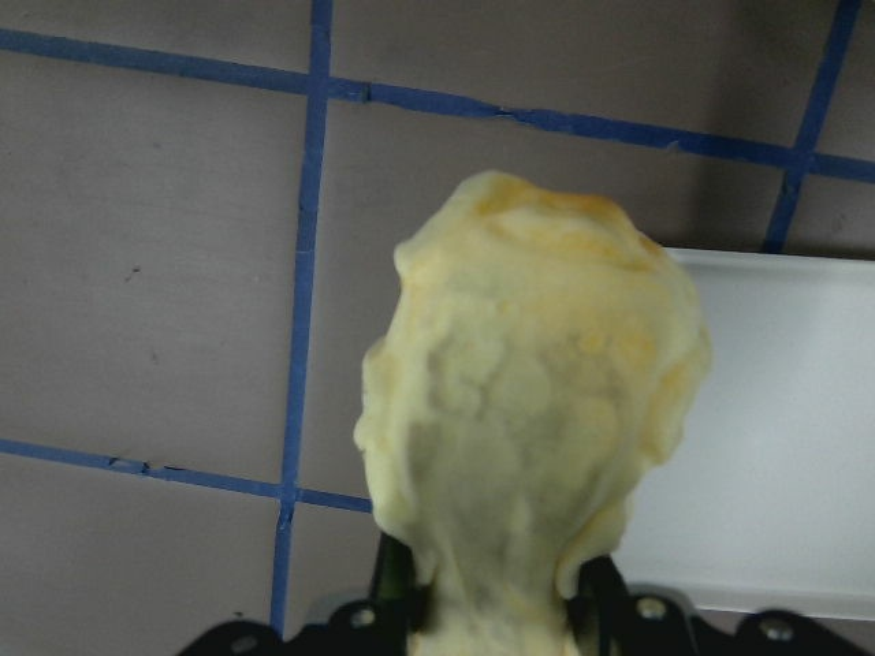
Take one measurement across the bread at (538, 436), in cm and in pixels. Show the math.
Physical size ≈ 6.4 cm
Edges: (363, 384), (650, 469)
Size in the image = √((650 − 363)² + (469 − 384)²) = 299 px
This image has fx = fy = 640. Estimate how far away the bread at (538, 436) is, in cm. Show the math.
Depth = focal length × physical size / size in the image = 640 × 6.4 / 299 = 13.7 cm
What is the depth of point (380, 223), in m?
0.331
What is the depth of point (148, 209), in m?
0.337
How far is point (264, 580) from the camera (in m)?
0.418
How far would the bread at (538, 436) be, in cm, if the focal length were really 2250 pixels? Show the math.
Depth = focal length × physical size / size in the image = 2250 × 6.4 / 299 = 48.2 cm
